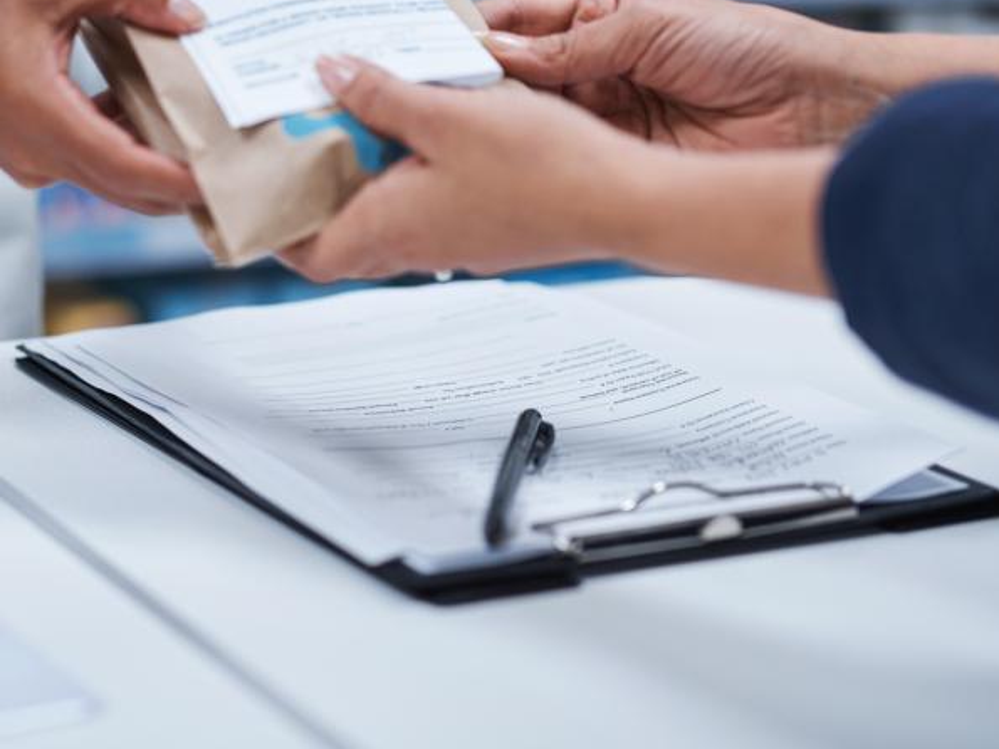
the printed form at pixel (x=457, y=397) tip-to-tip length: 364 mm
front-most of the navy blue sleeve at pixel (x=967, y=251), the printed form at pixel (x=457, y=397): the navy blue sleeve
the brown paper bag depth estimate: 1097 mm
